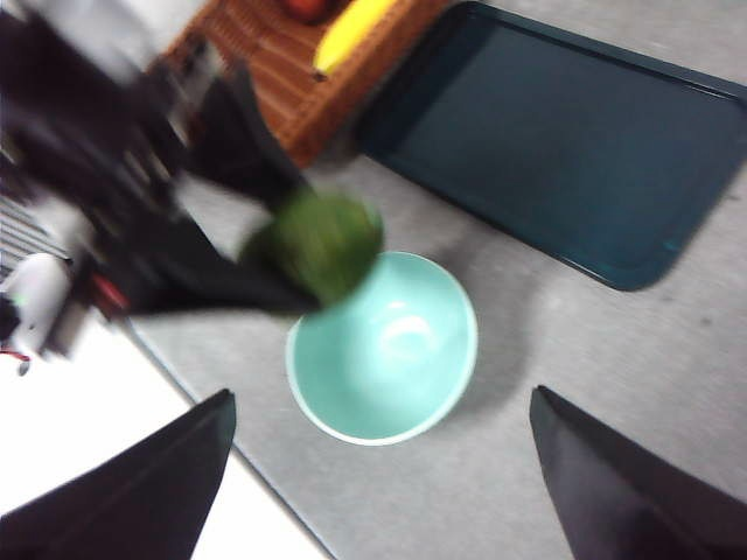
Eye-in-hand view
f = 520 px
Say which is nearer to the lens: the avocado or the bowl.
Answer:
The nearer one is the avocado.
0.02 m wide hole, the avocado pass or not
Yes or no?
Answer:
no
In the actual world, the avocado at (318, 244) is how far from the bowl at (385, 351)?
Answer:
I'd say 0.170 m.
